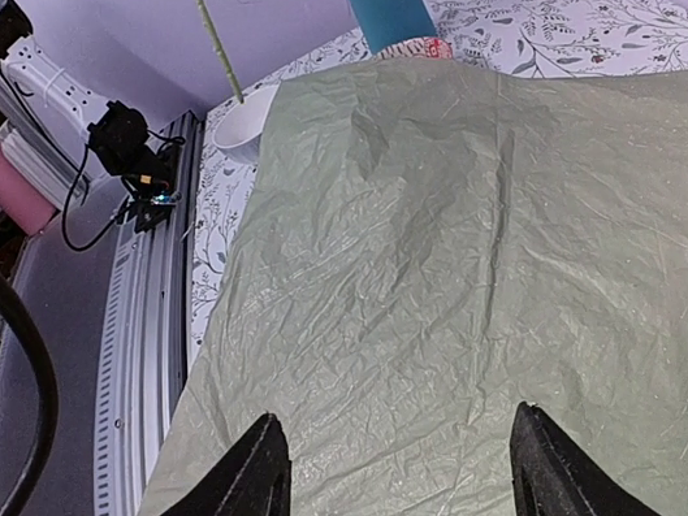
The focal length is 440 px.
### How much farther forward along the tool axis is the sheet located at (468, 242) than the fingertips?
24.4 cm.

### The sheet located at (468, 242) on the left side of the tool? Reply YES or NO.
NO.

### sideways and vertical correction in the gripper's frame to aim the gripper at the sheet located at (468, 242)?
5.8 cm to the right, 8.8 cm down.

